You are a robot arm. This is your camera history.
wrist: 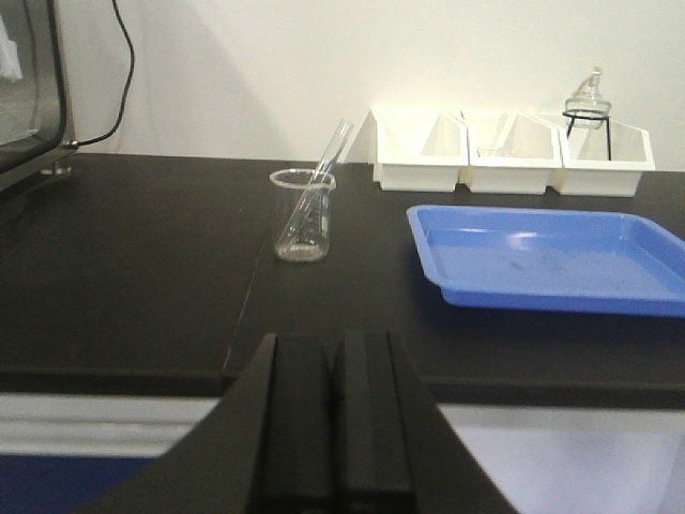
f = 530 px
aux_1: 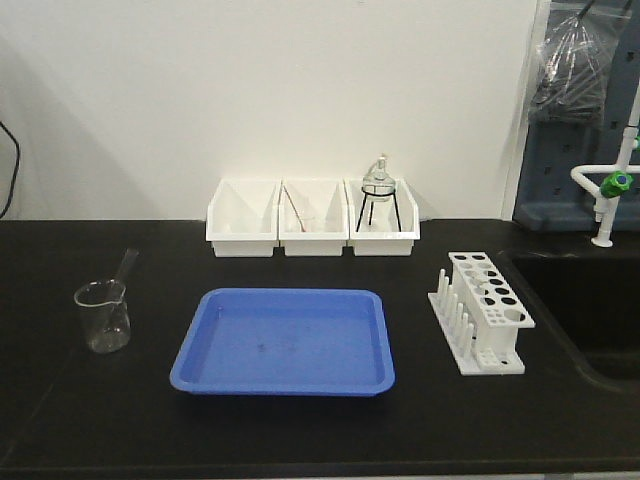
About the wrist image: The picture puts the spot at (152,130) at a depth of 111.3 cm.
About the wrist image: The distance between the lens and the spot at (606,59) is 104.4 cm.
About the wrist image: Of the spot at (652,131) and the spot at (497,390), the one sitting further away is the spot at (652,131).
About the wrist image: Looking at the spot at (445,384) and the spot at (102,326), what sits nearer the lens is the spot at (445,384).
